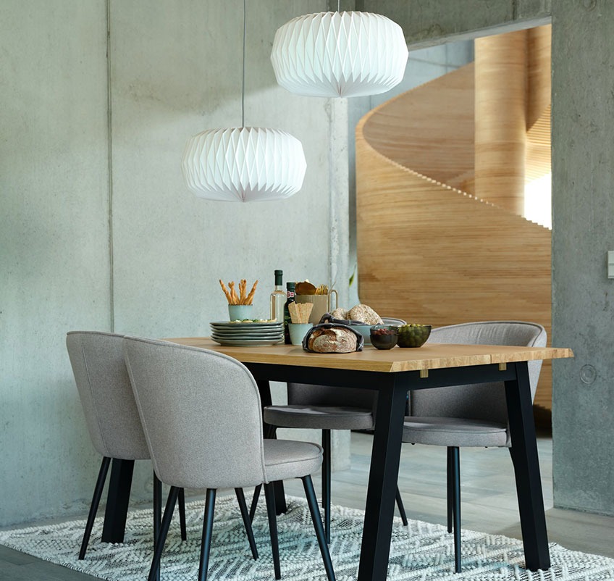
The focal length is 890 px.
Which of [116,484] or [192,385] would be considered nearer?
[192,385]

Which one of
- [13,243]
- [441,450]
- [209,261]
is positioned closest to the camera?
[13,243]

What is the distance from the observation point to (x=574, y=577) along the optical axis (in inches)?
122

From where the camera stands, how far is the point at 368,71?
321 centimetres

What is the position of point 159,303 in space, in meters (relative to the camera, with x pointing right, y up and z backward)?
(-0.74, -0.07, -4.50)

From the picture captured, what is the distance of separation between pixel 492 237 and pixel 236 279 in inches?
87.9

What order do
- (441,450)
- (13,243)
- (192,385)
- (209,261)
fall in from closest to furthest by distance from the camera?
(192,385)
(13,243)
(209,261)
(441,450)

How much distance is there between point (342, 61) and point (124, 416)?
1479 mm

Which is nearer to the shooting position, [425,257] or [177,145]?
[177,145]

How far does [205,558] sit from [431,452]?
3296mm

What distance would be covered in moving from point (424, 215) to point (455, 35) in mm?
1934

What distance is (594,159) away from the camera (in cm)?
413

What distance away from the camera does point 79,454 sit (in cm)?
419

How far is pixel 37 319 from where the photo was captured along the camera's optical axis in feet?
13.3

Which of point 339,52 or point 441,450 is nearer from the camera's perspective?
point 339,52

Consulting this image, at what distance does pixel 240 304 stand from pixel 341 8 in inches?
99.0

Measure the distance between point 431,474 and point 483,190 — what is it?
309 cm

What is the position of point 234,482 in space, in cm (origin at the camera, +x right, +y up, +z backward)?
(-22, -57, -268)

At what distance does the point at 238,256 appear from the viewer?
4.86m

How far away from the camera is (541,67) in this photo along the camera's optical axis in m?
7.34

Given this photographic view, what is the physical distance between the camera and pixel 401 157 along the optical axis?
7973 millimetres

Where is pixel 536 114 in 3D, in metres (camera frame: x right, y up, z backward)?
(1.88, 1.44, -7.32)

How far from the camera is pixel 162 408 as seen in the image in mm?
2686
